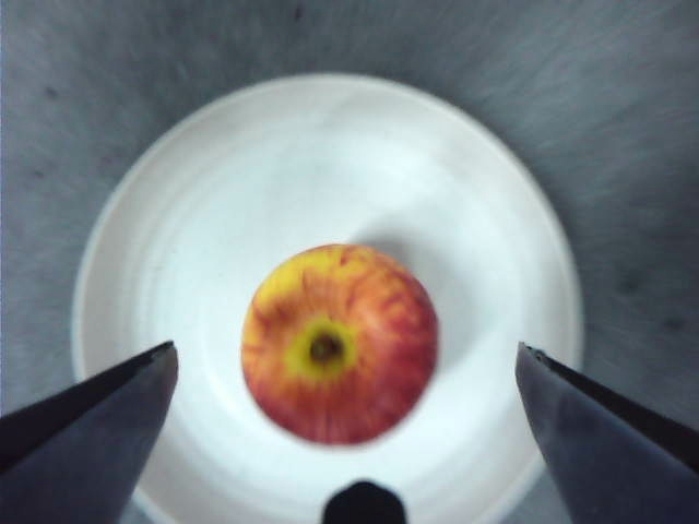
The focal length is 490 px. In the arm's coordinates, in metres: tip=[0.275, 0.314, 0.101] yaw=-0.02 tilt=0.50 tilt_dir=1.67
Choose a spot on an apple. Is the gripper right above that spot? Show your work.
Apple: pixel (338, 343)
Going straight down, the gripper lands at: (360, 352)
Offset right in the picture ≈ -0.007 m
Offset up in the picture ≈ 0.003 m
Picture right, in the arm's axes = (cos(yaw), sin(yaw)) = (cos(-0.02), sin(-0.02)) = (1.000, -0.020)
Picture up, in the arm's axes = (-sin(yaw), cos(yaw)) = (0.020, 1.000)
Move = offset right × picture right + offset up × picture up = -0.007 × (1.000, -0.020) + 0.003 × (0.020, 1.000) = (-0.007, 0.003) m
Goal = tip + move = (0.275, 0.314) + (-0.007, 0.003) = (0.268, 0.317) m
Distance to move = √((-0.007)² + 0.003²) = 0.008 m
Lined up (within 0.02 m)? 0.008 < 0.02, so yes
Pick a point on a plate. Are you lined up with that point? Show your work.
Plate: pixel (329, 165)
Going straight down, the gripper lands at: (360, 352)
Offset right in the picture ≈ -0.018 m
Offset up in the picture ≈ 0.080 m
Picture right, in the arm's axes = (cos(yaw), sin(yaw)) = (cos(-0.02), sin(-0.02)) = (1.000, -0.020)
Picture up, in the arm's axes = (-sin(yaw), cos(yaw)) = (0.020, 1.000)
Move = offset right × picture right + offset up × picture up = -0.018 × (1.000, -0.020) + 0.080 × (0.020, 1.000) = (-0.016, 0.080) m
Goal = tip + move = (0.275, 0.314) + (-0.016, 0.080) = (0.259, 0.394) m
Distance to move = √((-0.016)² + 0.080²) = 0.082 m
Lined up (within 0.02 m)? 0.082 ≥ 0.02, so no
